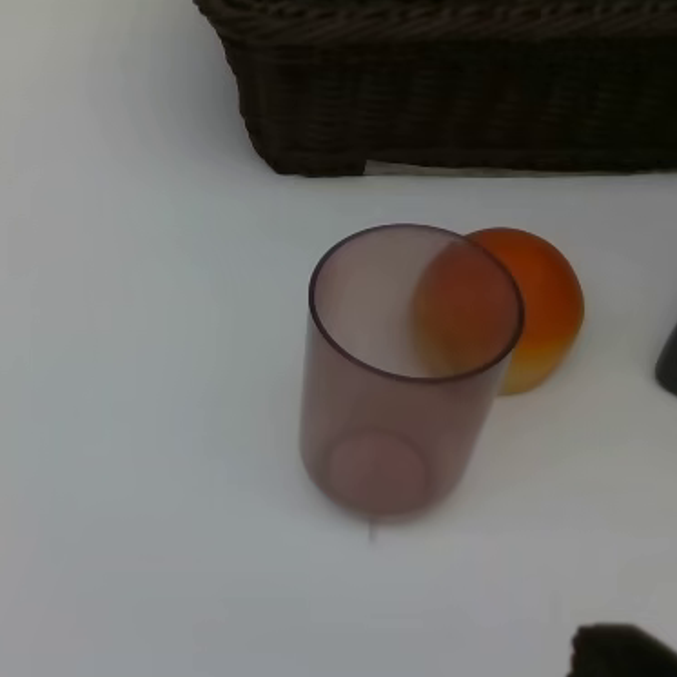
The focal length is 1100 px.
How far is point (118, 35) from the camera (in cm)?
60.1
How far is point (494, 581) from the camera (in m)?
0.413
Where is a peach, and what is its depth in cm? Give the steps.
Pixel: (539, 304)
Edge pixels: (518, 229), (550, 372)
Size in pixels = √((550 − 518)² + (372 − 229)²) = 147 px
Real size ≈ 6.0 cm
Distance = focal length × real size / size in pixels = 1100 × 6.0 / 147 = 44.9 cm
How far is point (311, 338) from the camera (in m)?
0.365
